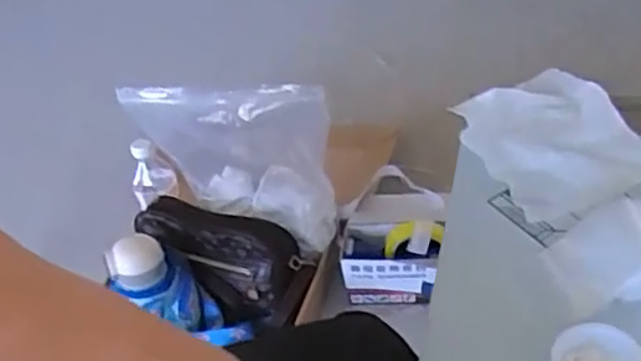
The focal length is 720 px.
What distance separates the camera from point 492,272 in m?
0.519

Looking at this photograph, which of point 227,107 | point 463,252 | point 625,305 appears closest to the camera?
point 625,305

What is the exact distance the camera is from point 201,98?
0.975 meters

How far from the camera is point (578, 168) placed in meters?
0.581

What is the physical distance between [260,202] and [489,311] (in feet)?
2.005

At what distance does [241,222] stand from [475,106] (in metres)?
0.487

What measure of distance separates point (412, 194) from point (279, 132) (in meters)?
0.271

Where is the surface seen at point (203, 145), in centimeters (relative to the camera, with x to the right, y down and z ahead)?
(-16.3, -4.8, 106.3)

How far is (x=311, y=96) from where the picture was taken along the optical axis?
949mm

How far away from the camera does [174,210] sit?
1.084 meters

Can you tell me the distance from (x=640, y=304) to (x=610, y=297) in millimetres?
20

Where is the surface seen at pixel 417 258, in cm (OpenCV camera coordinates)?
(14.2, 11.4, 103.5)

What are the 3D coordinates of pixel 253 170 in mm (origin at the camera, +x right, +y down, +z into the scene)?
(-95, -13, 1076)

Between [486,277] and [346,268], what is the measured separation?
0.545 m

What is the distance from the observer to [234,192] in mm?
1103

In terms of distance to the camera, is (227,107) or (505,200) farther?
(227,107)

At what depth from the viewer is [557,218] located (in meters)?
0.547

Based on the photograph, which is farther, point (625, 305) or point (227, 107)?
point (227, 107)

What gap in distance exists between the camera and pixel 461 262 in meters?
0.549

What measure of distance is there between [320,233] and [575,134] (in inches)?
21.20

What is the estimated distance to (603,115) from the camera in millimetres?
633

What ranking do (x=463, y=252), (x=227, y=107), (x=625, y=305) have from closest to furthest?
(x=625, y=305)
(x=463, y=252)
(x=227, y=107)
